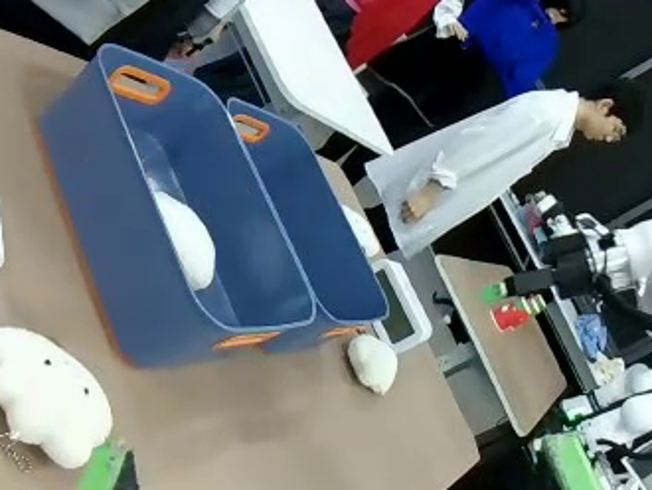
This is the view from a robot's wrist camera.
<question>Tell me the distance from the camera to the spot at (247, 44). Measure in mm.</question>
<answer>1490 mm</answer>
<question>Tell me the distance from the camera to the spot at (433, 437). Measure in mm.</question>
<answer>1023 mm</answer>
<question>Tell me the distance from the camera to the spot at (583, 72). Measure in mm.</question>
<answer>4235 mm</answer>
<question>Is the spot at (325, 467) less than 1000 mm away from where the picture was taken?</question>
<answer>Yes</answer>
